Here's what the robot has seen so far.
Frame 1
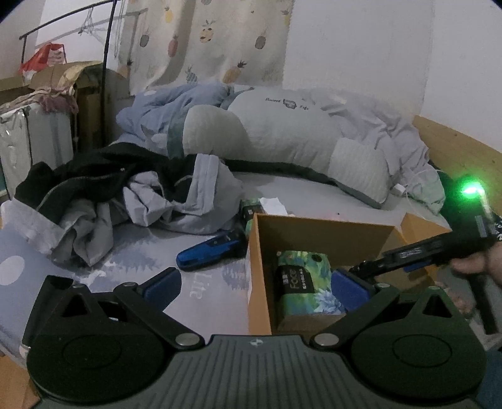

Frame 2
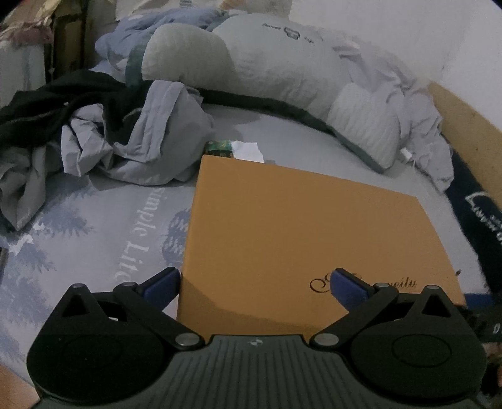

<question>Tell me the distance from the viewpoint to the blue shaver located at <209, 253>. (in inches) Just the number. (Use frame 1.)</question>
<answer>15.1</answer>
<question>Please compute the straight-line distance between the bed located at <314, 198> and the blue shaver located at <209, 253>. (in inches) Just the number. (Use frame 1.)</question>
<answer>16.2</answer>
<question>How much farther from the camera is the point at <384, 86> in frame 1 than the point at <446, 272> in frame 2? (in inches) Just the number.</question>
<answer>40.2</answer>
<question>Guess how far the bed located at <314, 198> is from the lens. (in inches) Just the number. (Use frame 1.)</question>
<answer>27.2</answer>
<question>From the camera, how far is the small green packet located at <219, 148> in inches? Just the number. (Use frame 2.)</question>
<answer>14.6</answer>
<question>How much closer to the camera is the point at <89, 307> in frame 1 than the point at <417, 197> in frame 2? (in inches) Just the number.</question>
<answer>20.7</answer>
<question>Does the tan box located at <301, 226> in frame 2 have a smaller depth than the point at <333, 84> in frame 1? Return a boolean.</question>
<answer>true</answer>
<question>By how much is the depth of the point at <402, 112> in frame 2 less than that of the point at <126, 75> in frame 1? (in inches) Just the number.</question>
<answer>15.6</answer>
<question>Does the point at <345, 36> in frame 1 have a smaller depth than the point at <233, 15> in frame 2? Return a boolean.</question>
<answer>false</answer>
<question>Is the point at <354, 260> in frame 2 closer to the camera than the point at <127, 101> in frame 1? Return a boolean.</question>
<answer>true</answer>
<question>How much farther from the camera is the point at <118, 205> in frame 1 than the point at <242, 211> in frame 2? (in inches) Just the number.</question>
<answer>9.8</answer>
